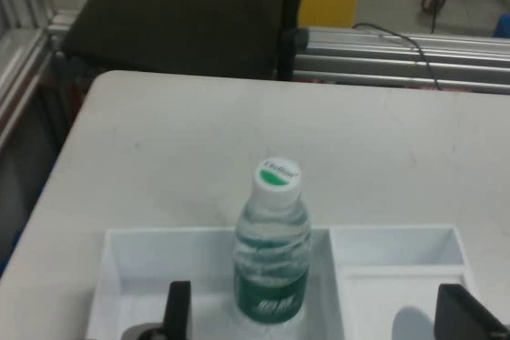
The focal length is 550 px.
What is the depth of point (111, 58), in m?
0.80
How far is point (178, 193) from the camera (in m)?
0.61
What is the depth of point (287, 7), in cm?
71.6
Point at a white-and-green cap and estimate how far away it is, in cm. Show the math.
Location: (278, 176)
Edge pixels: (276, 158), (276, 206)
Apparent size = 206 − 158 = 48 px
Actual size ≈ 3.3 cm
Distance from the camera = focal length × actual size ÷ apparent size = 550 × 3.3 ÷ 48 = 37.8 cm
